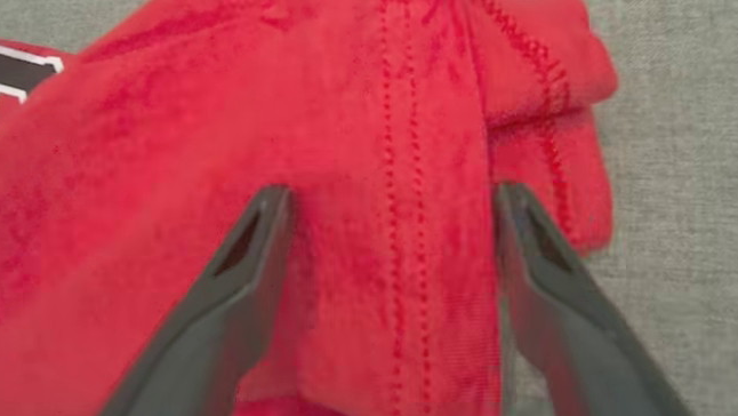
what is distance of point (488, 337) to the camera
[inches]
Roughly 4.0 inches from the viewpoint.
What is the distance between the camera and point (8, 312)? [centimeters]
The camera is 13.3 centimeters from point (8, 312).
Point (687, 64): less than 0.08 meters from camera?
no
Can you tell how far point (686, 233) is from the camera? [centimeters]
It's about 12.6 centimeters away.
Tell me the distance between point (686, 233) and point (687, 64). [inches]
Estimated: 1.7 inches.
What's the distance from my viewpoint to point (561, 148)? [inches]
About 4.8 inches from the camera.
